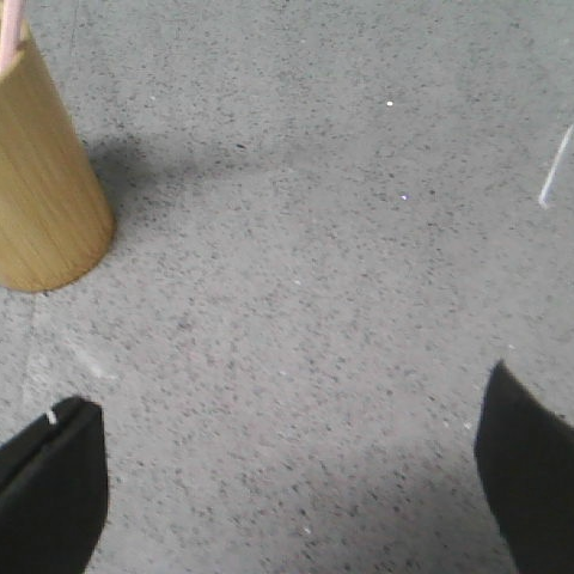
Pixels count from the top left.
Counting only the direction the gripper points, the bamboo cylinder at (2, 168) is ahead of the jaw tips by 6.4 in.
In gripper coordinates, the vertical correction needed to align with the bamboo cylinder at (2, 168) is 0.9 in up.
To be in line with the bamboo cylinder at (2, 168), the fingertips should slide 4.9 in left.
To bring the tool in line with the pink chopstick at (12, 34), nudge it left.
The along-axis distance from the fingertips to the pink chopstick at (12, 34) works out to 6.3 in.
